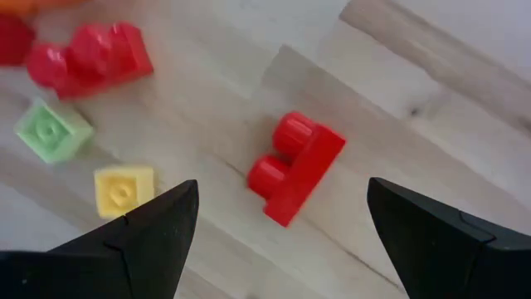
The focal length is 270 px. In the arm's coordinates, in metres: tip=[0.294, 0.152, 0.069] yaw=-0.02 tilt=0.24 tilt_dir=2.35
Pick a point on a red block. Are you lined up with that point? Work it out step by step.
Red block: at (283, 178)
Where the gripper would land: (296, 165)
Gap right in the image ≈ -0.008 m
Gap up in the image ≈ -0.008 m
Image right, in the arm's axes = (cos(yaw), sin(yaw)) = (cos(-0.02), sin(-0.02)) = (1.000, -0.020)
Image up, in the arm's axes = (-sin(yaw), cos(yaw)) = (0.020, 1.000)
Move = gap right × image right + gap up × image up = -0.008 × (1.000, -0.020) + (-0.008) × (0.020, 1.000) = (-0.008, -0.008) m
Goal = tip + move = (0.294, 0.152) + (-0.008, -0.008) = (0.286, 0.144) m
Distance to move = √((-0.008)² + (-0.008)²) = 0.011 m
Lined up (within 0.02 m)? 0.011 < 0.02, so yes
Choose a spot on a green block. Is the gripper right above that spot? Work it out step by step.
Green block: at (52, 129)
Where the gripper would land: (296, 165)
Gap right in the image ≈ -0.166 m
Gap up in the image ≈ 0.017 m
Image right, in the arm's axes = (cos(yaw), sin(yaw)) = (cos(-0.02), sin(-0.02)) = (1.000, -0.020)
Image up, in the arm's axes = (-sin(yaw), cos(yaw)) = (0.020, 1.000)
Move = gap right × image right + gap up × image up = -0.166 × (1.000, -0.020) + 0.017 × (0.020, 1.000) = (-0.166, 0.020) m
Goal = tip + move = (0.294, 0.152) + (-0.166, 0.020) = (0.128, 0.172) m
Distance to move = √((-0.166)² + 0.020²) = 0.167 m
Lined up (within 0.02 m)? 0.167 ≥ 0.02, so no
